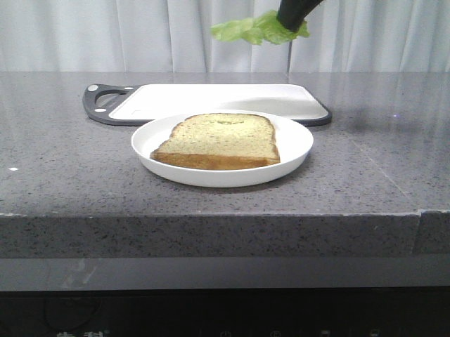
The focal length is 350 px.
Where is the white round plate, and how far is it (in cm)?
(295, 143), 37.7 cm
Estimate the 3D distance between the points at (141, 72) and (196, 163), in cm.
61.3
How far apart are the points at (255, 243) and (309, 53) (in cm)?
68.0
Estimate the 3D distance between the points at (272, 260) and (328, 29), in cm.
70.1
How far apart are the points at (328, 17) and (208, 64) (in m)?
0.31
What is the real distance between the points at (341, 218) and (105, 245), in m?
0.18
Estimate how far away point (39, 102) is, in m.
0.88
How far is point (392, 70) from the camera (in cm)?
86.1
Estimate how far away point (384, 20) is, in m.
0.84
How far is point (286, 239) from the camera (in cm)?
26.7
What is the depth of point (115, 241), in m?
0.27
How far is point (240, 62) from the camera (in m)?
0.85
